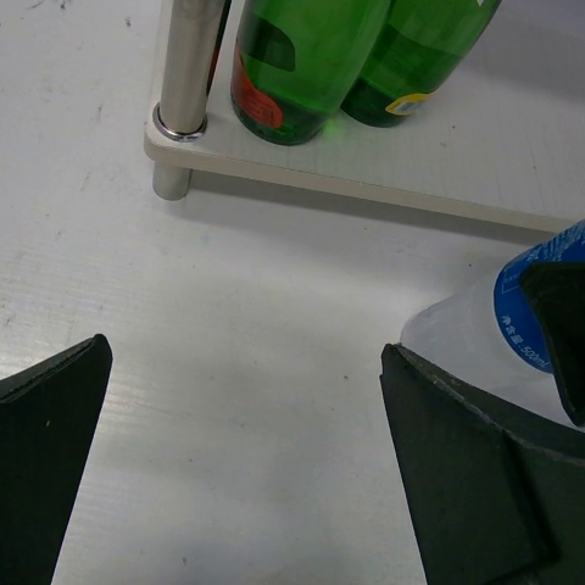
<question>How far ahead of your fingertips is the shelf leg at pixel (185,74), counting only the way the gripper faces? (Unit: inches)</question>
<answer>5.7 inches</answer>
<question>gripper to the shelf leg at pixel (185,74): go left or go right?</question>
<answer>left</answer>
